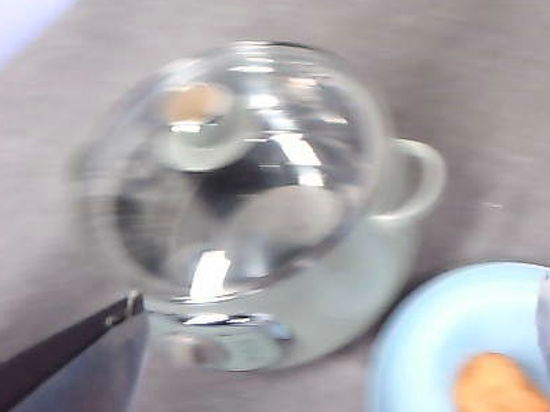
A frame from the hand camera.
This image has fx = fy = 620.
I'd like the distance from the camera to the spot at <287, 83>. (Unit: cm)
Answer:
51.2 centimeters.
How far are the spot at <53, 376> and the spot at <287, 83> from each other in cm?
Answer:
43.6 centimeters.
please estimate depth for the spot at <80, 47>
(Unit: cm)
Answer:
86.6 centimeters.
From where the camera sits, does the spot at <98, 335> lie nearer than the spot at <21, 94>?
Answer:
Yes.
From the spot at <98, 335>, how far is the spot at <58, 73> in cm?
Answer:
79.9 centimeters.
